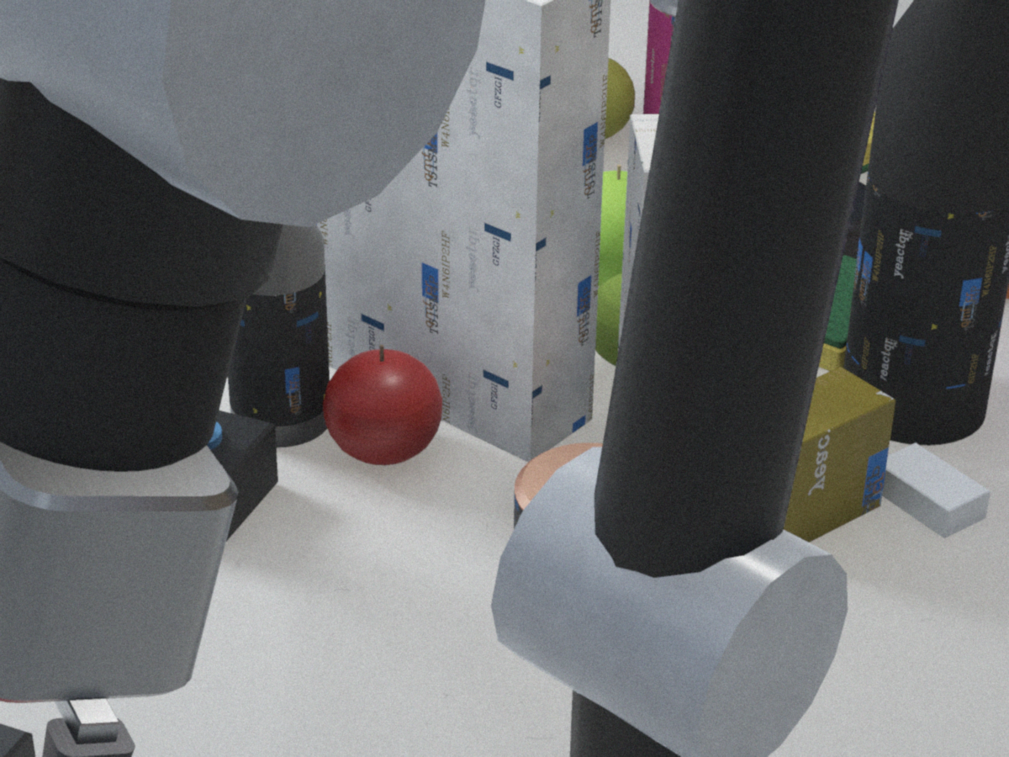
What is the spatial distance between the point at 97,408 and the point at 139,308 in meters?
0.03

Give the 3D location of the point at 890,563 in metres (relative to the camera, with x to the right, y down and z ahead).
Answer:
(0.210, 0.101, 1.107)

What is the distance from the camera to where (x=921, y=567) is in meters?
1.10

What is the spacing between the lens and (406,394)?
3.747ft

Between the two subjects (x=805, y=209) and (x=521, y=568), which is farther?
(x=521, y=568)

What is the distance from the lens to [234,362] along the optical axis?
1.17 metres

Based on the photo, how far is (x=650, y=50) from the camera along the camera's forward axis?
1506 millimetres

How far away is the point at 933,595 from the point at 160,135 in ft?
2.48

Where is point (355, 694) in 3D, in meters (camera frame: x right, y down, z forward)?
(-0.074, 0.157, 1.012)

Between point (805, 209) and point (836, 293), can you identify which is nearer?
point (805, 209)

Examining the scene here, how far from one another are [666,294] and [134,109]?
0.32 metres

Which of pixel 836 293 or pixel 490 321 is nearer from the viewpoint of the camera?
pixel 490 321

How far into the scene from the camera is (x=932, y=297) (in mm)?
1147

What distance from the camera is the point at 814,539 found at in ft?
3.68

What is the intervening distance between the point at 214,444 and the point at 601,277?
321mm

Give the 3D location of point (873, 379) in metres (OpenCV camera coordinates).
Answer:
(0.217, 0.001, 1.194)

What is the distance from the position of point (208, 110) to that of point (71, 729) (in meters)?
0.16

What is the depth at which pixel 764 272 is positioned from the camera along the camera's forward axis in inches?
27.08

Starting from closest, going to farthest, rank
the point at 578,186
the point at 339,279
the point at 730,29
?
the point at 730,29 < the point at 578,186 < the point at 339,279

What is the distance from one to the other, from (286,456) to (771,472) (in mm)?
506

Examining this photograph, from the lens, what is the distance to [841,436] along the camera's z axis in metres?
1.09

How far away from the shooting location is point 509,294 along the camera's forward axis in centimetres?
113.1

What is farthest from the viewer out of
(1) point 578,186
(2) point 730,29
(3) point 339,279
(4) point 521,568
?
(3) point 339,279
